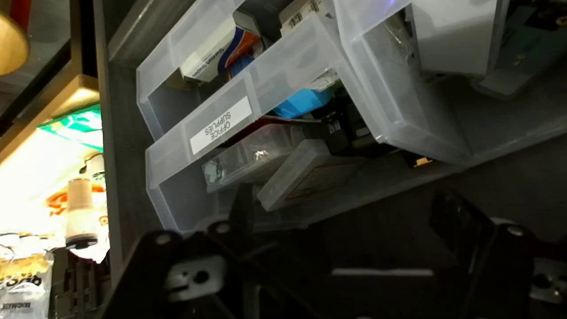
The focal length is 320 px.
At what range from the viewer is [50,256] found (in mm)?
1823

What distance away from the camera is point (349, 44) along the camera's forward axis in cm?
20.9

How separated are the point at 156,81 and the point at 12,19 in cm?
79.1

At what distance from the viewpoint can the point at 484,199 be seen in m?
0.387

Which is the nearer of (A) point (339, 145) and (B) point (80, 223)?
(A) point (339, 145)

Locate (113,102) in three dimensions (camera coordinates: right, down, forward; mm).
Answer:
(-212, -71, 402)

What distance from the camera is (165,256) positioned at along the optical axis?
97 millimetres

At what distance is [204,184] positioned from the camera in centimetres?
42.0

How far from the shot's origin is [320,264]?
1.788 ft

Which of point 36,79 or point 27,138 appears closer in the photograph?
point 27,138

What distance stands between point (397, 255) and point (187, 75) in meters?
0.404

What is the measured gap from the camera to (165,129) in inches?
16.53

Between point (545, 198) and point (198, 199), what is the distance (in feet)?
1.288

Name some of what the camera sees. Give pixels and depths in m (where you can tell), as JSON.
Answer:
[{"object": "clear plastic box", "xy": [305, 173]}, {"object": "translucent bin", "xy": [274, 89], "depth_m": 0.279}, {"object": "longer clear case", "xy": [248, 155]}]

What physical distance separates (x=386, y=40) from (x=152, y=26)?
29.4 cm

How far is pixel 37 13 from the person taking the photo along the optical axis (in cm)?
149.0

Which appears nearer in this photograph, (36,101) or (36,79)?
(36,101)

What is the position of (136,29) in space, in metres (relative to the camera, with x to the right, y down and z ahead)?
(-0.181, -0.160, 0.399)
